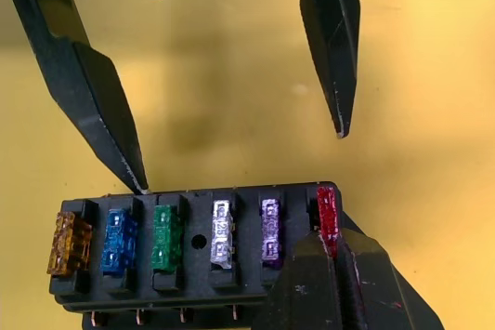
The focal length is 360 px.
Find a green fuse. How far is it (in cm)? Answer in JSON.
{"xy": [165, 257], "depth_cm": 10.4}
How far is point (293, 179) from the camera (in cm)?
14.6
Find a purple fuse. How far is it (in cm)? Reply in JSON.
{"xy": [271, 205], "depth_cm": 10.7}
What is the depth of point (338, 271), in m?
0.087
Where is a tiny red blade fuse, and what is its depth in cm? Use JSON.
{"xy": [327, 199], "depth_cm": 10.7}
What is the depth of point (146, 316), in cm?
12.0
